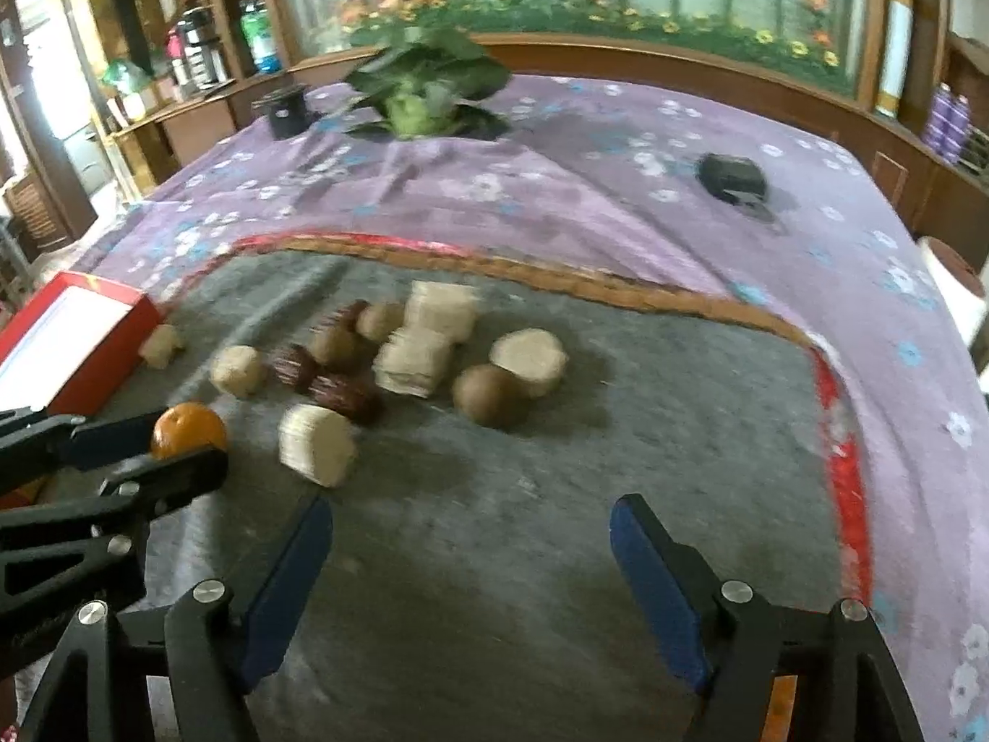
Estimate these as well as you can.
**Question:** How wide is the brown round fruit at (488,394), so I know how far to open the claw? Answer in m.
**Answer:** About 0.029 m, judging by the image.

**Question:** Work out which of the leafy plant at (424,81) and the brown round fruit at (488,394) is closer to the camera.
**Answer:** The brown round fruit, by the look of it.

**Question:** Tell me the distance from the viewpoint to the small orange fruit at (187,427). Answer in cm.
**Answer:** About 14.9 cm.

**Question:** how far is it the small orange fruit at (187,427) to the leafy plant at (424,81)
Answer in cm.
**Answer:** 34.4 cm

